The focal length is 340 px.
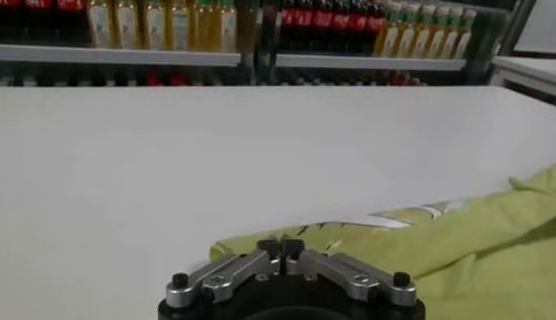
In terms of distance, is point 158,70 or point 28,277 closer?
point 28,277

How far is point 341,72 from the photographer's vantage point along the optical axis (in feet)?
4.96

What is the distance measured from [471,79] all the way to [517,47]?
4.933 feet

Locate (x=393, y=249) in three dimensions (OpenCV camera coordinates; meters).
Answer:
(0.098, 0.076, 0.288)

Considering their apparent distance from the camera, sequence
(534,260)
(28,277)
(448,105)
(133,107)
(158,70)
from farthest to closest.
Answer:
(158,70) → (448,105) → (133,107) → (534,260) → (28,277)

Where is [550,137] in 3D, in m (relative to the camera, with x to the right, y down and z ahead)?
(0.473, -0.039, 0.604)

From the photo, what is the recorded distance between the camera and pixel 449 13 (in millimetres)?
1323

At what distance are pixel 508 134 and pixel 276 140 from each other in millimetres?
424

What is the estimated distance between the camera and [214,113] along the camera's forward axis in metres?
0.47

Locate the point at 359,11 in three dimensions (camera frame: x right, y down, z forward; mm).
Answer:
(279, -513, 1174)

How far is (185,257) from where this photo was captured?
0.25 metres

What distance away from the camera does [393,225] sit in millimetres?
312

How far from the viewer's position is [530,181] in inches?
16.73

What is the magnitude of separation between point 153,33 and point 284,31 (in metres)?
0.42

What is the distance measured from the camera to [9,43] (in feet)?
2.69

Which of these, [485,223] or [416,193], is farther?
[416,193]

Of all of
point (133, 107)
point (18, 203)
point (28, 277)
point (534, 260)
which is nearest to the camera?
point (28, 277)

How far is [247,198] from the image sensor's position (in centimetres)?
32.2

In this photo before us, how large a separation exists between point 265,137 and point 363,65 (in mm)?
928

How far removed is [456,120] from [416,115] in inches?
3.01

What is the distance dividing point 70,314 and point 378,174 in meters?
0.33

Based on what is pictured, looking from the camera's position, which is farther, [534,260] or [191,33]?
[191,33]

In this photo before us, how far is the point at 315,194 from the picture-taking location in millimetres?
345
